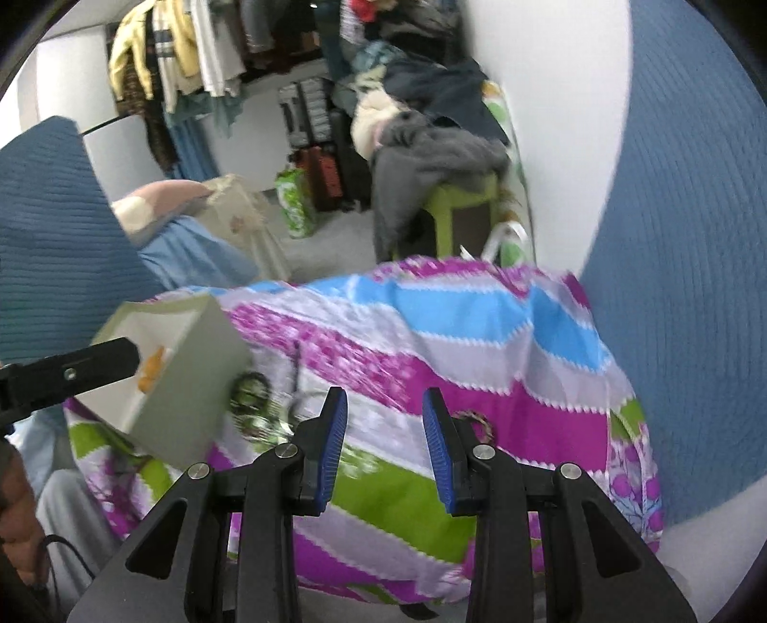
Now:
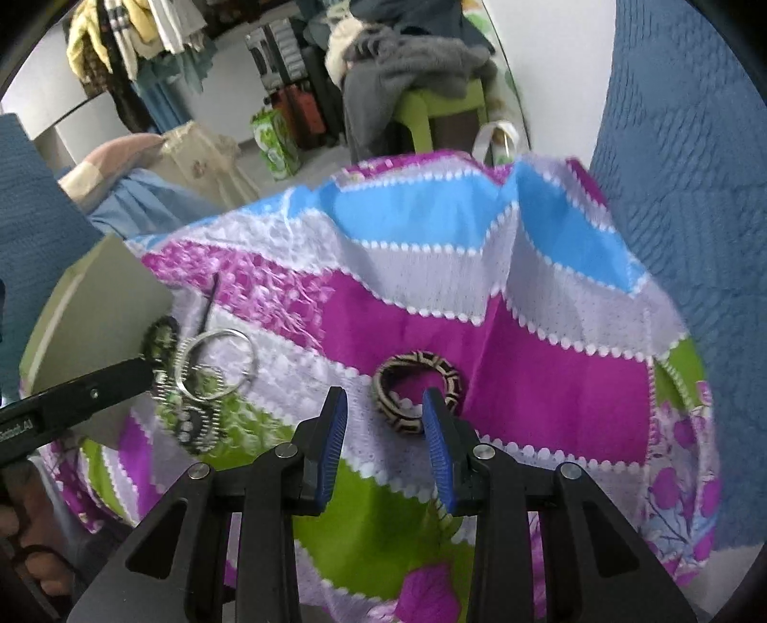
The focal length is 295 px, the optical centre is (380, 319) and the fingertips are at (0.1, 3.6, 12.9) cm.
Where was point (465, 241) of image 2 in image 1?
[494, 338]
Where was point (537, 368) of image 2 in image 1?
[538, 419]
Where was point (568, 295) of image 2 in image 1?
[557, 374]
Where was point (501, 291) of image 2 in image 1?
[520, 375]
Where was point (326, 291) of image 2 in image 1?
[409, 370]
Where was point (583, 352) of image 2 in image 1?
[565, 409]
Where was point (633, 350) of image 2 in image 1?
[597, 406]
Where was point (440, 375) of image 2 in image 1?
[481, 424]
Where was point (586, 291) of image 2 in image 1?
[569, 371]
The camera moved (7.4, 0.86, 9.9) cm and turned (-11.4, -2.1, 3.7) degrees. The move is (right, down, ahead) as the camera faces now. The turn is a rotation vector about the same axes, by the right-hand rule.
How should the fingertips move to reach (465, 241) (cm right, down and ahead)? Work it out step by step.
Match in image 1: (494, 338)
Lens distortion: too large to triangulate
Depth by eye ≈ 20.8 cm
Right of the camera ≈ 6.3 cm
Down from the camera ≈ -5.9 cm
Offset = (right, down, depth) - fingertips = (6.3, -5.9, 20.8) - (0.1, 3.6, 12.9) = (6.2, -9.5, 7.9) cm
If I closed now, would that point be between the fingertips? no
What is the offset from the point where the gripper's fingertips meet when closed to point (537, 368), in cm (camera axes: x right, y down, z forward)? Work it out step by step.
Match in image 1: (538, 419)
Lens distortion: too large to triangulate
Depth by eye ≈ 13.7 cm
Right of the camera ≈ 8.2 cm
Down from the camera ≈ 2.5 cm
Offset = (right, down, depth) - fingertips = (8.2, 2.5, 13.7) - (0.1, 3.6, 12.9) = (8.1, -1.1, 0.8) cm
If I closed now, would that point be between the fingertips? no
